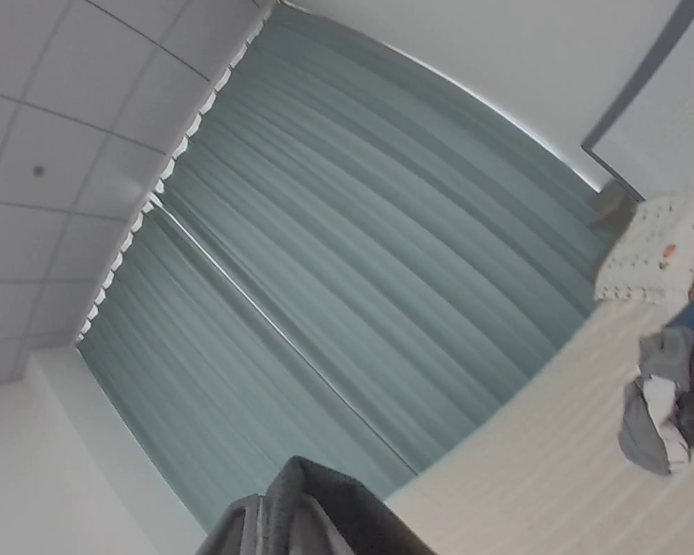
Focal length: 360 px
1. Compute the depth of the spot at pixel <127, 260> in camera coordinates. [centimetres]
around 253.8 centimetres
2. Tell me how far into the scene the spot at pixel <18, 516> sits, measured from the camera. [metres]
around 1.530 metres
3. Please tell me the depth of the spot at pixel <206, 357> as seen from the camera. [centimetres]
around 229.9 centimetres
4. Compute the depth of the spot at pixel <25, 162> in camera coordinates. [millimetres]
around 1492 millimetres
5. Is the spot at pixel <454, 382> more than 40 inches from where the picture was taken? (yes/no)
yes
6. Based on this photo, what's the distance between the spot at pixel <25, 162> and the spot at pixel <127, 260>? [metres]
around 1.177 metres
